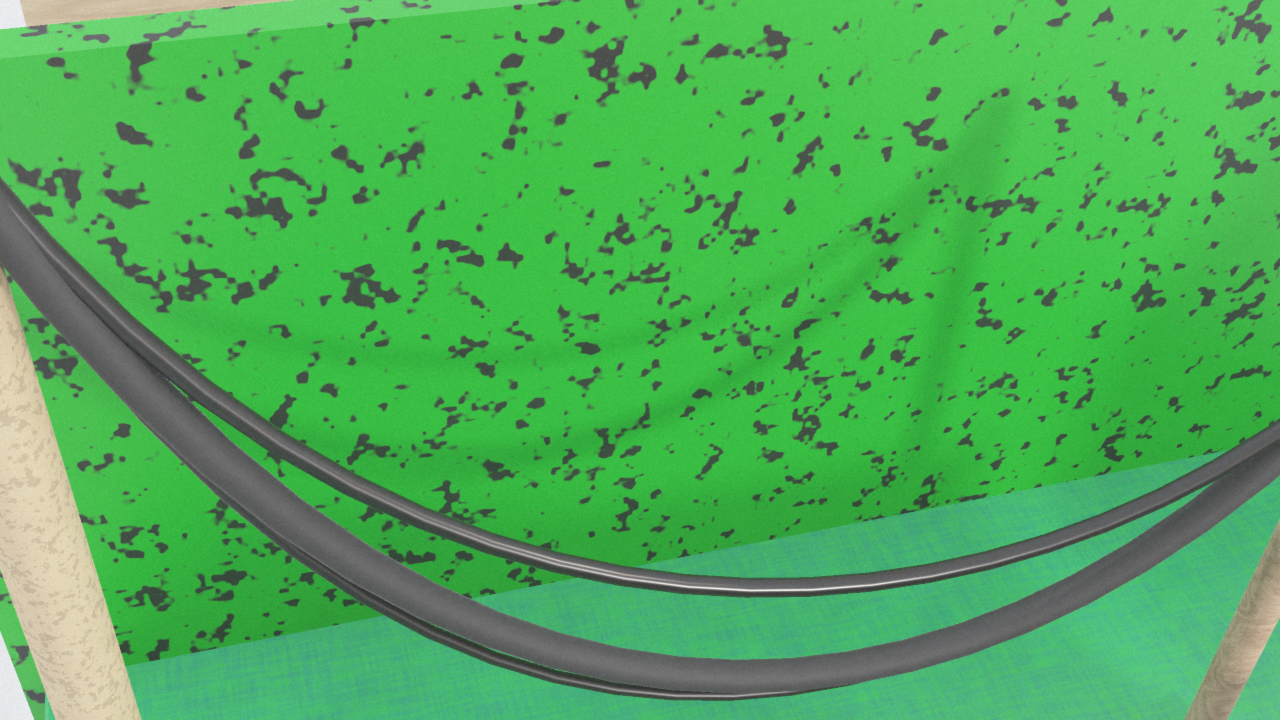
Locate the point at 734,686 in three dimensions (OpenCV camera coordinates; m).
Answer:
(0.033, 0.114, 0.524)

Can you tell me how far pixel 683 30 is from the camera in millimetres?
565

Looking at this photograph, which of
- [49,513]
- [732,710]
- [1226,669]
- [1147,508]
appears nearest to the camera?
[49,513]

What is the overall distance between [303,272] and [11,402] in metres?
0.22

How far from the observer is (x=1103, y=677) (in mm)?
725

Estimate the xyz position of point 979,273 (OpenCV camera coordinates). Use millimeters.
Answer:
(157, -40, 696)

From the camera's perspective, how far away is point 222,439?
0.41 metres

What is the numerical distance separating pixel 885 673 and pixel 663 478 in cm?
21.2

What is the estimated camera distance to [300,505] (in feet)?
1.40

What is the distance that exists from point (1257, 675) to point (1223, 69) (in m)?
0.29

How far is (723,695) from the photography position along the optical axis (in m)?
0.53

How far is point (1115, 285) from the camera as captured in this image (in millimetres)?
729

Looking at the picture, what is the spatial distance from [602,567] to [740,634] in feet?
0.91

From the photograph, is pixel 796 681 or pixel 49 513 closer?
pixel 49 513

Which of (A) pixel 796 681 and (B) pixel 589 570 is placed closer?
(B) pixel 589 570

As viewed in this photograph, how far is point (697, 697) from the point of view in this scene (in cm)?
53.0

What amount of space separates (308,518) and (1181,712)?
467mm

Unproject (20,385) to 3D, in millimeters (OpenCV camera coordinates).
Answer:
(-153, 6, 372)

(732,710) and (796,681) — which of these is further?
(732,710)

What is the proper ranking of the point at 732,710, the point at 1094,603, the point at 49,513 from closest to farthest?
the point at 49,513 < the point at 732,710 < the point at 1094,603

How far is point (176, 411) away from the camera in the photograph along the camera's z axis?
0.39 meters

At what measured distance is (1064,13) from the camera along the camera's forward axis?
61.1 centimetres

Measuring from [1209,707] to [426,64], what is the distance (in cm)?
39.8
